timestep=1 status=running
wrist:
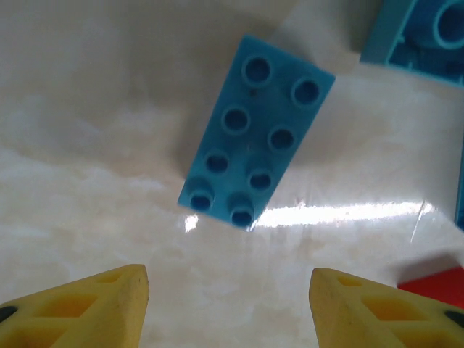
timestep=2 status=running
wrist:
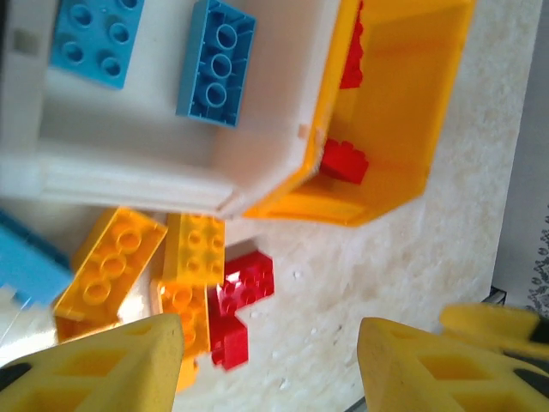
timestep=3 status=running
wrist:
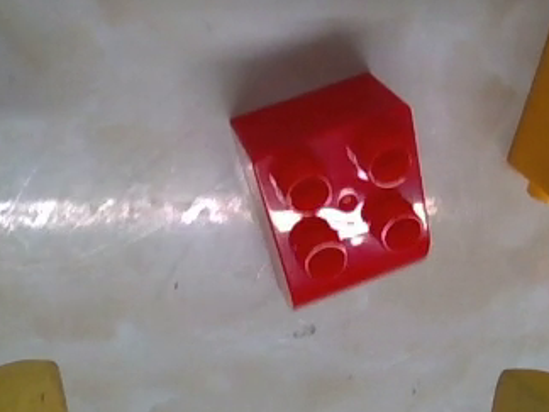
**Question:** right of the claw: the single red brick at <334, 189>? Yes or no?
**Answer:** Yes

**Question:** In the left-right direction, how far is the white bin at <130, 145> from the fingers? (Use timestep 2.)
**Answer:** Left by 3.2 inches

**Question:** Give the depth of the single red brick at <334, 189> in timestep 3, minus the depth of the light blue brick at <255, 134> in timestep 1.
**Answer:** 1.2 inches

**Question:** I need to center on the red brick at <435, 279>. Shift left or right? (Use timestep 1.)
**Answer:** Right

